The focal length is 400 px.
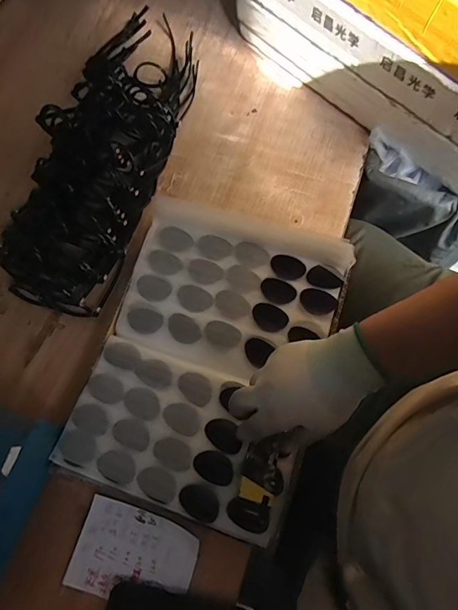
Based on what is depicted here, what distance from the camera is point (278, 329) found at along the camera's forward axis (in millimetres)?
525

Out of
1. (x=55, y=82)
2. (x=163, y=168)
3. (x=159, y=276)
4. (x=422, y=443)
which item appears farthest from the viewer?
(x=55, y=82)

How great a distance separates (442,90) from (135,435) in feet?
1.913

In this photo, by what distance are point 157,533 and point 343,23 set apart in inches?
28.08

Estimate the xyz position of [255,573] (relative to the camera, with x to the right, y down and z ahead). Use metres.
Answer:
(0.039, 0.398, 0.565)

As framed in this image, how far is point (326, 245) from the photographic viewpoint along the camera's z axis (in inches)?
21.31

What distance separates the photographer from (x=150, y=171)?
0.657 meters

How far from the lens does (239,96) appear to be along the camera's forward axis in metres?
0.724

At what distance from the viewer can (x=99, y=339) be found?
1.828ft

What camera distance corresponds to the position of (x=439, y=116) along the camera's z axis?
0.556 m

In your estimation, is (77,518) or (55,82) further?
(55,82)

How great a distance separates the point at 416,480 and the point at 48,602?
1.454ft

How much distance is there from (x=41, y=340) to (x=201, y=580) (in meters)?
0.380

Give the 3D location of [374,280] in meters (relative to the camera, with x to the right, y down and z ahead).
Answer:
(0.206, -0.032, 0.565)

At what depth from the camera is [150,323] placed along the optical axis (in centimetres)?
53.9

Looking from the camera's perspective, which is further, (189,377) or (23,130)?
(23,130)

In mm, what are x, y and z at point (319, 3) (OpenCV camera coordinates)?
(125, -413, 573)

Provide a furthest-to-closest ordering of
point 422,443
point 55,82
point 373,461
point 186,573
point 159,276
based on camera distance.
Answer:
point 55,82
point 159,276
point 186,573
point 373,461
point 422,443

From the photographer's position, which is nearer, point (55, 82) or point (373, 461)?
point (373, 461)

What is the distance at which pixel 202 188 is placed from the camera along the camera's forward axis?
656 millimetres

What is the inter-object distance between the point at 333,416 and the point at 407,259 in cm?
30.5

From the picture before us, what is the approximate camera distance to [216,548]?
0.446m

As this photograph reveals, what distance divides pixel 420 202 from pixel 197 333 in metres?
0.413
